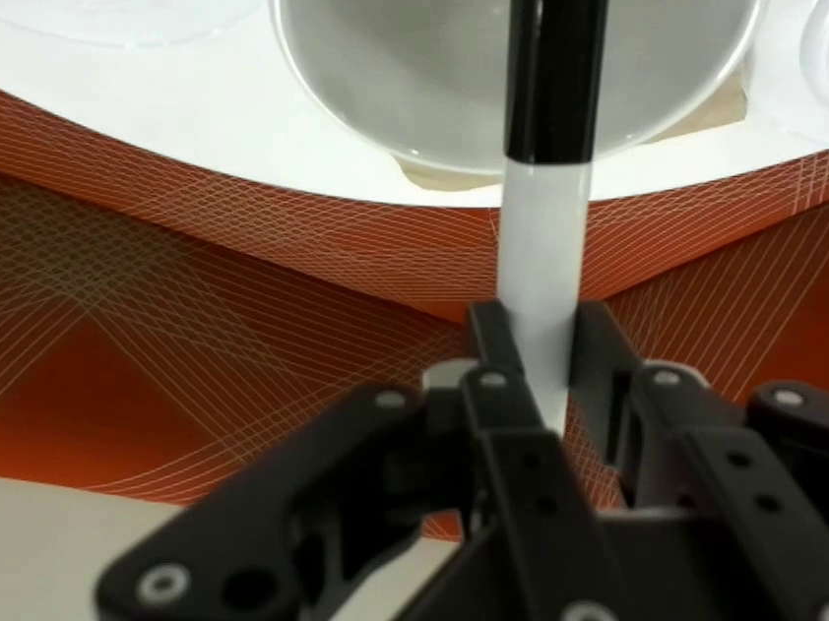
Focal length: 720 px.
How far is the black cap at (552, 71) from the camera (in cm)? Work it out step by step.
True span ~ 1.7 cm
Edges: (508, 69), (600, 74)
Span in pixels = sqrt((600 - 508)**2 + (74 - 69)**2) = 92 px
Distance from the camera = focal length * true span / span in pixels = 720 * 1.7 / 92 = 13.3 cm
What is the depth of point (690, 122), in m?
0.33
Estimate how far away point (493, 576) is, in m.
0.09
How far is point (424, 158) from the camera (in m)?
0.22
